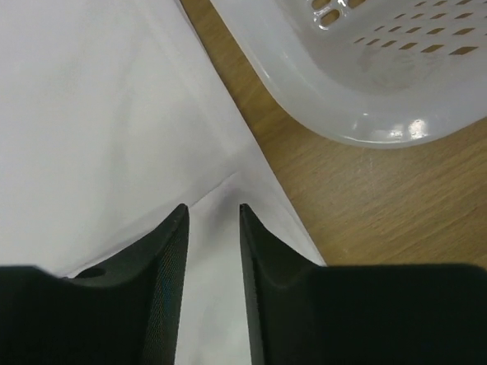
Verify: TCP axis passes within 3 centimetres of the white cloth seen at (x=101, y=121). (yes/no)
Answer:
No
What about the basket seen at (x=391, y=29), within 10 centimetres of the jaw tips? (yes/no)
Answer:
No
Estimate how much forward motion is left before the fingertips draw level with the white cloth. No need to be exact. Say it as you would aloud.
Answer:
Seven centimetres
